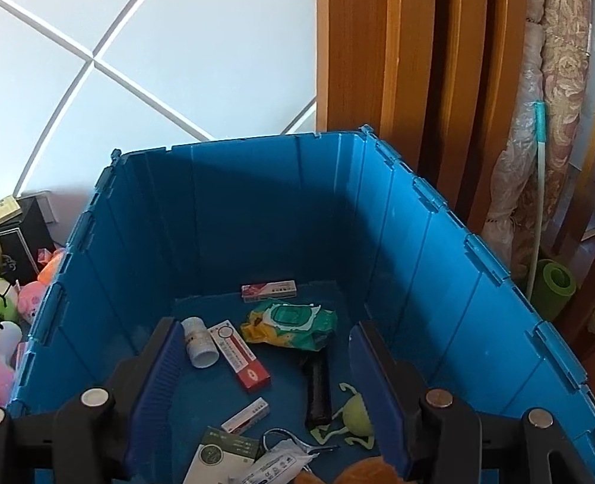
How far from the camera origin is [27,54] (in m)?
0.495

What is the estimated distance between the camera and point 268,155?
0.565 metres

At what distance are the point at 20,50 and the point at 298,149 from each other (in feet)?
1.924

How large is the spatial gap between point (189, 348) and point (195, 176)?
274 mm

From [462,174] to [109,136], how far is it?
805 millimetres

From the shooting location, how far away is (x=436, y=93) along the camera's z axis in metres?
0.693

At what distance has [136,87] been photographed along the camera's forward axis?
2.045 feet

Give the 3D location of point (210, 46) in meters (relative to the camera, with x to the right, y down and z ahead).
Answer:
(-0.163, -0.382, 0.627)

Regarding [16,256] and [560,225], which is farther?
[560,225]

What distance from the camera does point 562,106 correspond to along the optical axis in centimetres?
76.5

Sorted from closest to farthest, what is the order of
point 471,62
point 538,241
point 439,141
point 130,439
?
point 130,439
point 471,62
point 439,141
point 538,241

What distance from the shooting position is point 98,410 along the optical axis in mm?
69

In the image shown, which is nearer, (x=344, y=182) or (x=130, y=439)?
(x=130, y=439)

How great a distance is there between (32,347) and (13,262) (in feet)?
1.843

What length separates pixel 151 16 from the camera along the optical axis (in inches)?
21.69

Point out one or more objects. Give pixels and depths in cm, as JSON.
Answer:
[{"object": "black torch", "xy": [318, 390], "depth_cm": 50.4}, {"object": "blue plastic crate", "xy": [472, 259], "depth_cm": 32.1}, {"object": "white bottle", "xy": [199, 342], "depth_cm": 54.7}, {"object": "red-and-white tube box", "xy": [241, 354], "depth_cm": 55.2}, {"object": "rolled carpet", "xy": [556, 69], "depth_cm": 72.4}, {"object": "wooden partition", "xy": [383, 10], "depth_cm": 57.2}]

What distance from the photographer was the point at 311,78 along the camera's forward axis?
28.78 inches

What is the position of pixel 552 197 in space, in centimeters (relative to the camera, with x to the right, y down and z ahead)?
(79.7, -13.1, 92.7)
